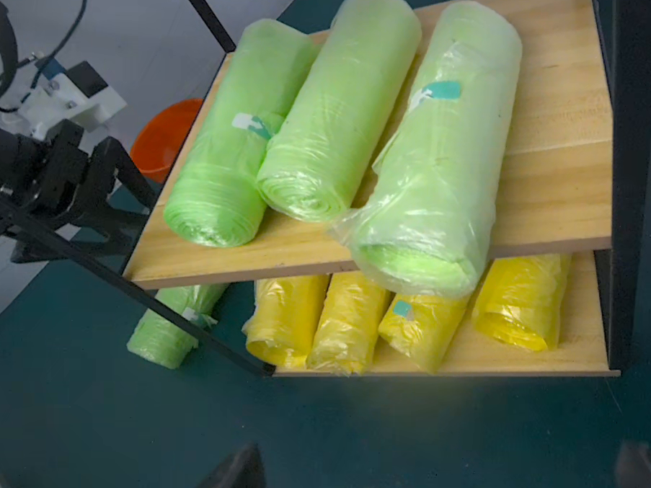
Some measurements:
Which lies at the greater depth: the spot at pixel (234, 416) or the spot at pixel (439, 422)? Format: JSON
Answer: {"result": "spot at pixel (234, 416)"}
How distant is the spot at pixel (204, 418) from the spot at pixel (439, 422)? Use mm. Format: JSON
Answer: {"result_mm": 212}
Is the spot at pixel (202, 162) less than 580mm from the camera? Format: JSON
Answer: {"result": true}
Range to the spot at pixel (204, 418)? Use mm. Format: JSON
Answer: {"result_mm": 464}
